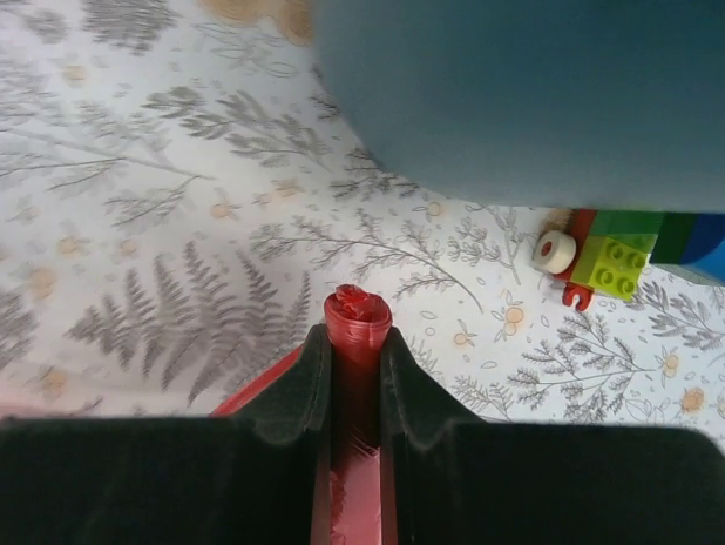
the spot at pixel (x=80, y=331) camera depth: 27 cm.
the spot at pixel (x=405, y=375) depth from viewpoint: 10 cm.
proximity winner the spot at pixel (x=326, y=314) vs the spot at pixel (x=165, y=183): The spot at pixel (x=326, y=314).
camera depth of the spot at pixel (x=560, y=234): 30 cm.
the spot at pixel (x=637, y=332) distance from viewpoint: 34 cm.
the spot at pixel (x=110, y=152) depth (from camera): 26 cm.
